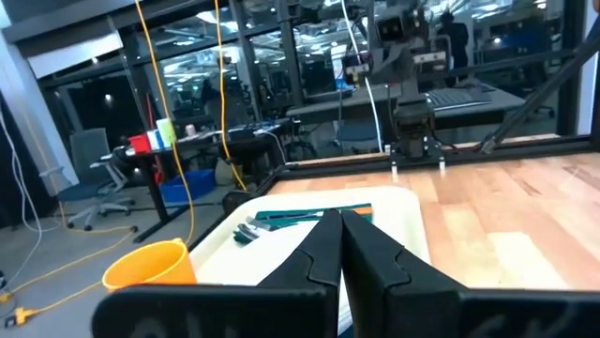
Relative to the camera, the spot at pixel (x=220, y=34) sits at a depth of 3.50 m.
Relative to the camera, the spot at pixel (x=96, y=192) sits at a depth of 3.20 m.
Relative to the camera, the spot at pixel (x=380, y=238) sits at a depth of 0.08 m.
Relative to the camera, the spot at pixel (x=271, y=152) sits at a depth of 2.08 m.
